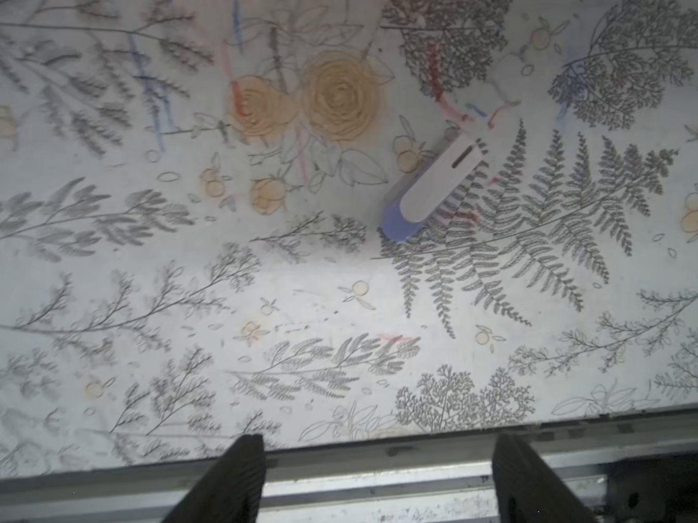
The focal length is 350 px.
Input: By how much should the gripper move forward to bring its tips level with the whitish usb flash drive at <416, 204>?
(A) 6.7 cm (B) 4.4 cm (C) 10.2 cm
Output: (C) 10.2 cm
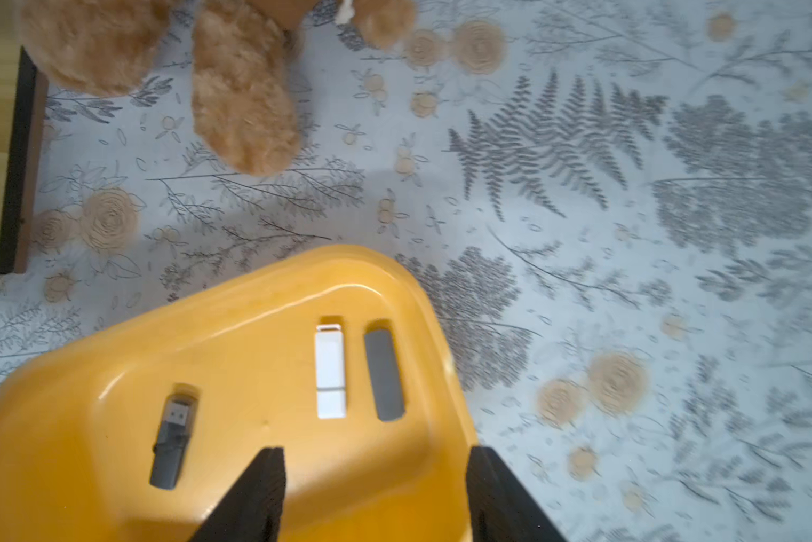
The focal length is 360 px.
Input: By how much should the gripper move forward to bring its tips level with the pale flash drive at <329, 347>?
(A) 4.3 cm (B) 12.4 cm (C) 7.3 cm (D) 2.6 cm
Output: (B) 12.4 cm
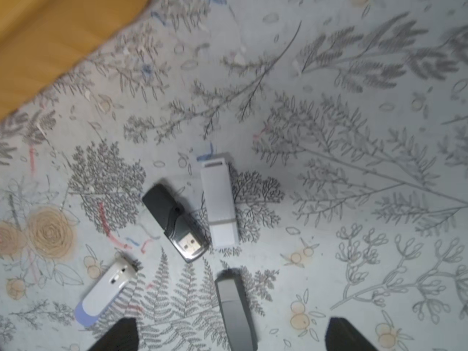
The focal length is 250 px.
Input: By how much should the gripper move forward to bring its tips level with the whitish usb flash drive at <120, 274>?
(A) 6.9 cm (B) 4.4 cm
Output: (A) 6.9 cm
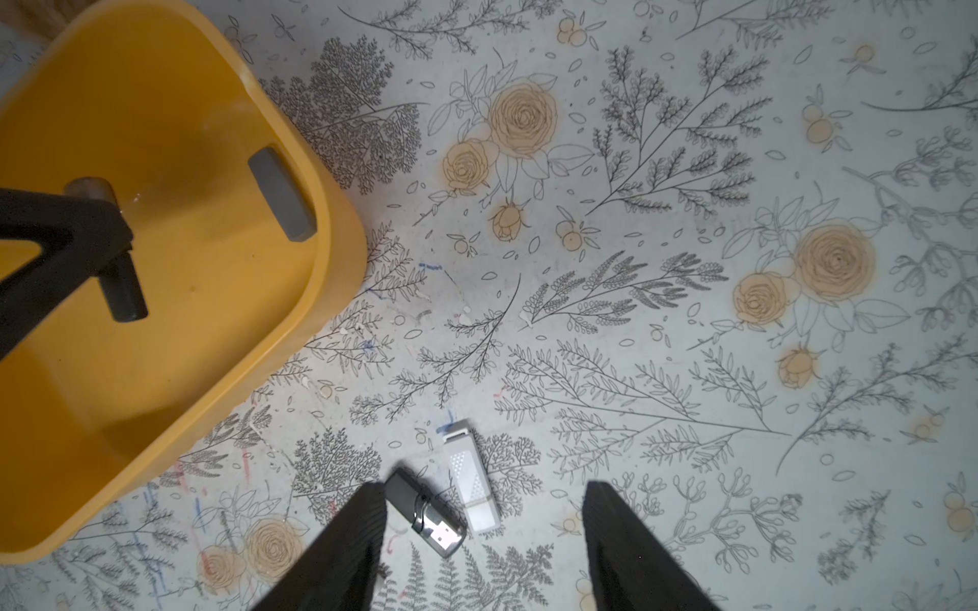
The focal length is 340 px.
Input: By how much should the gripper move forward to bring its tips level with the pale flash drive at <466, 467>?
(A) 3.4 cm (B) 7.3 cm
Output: (B) 7.3 cm
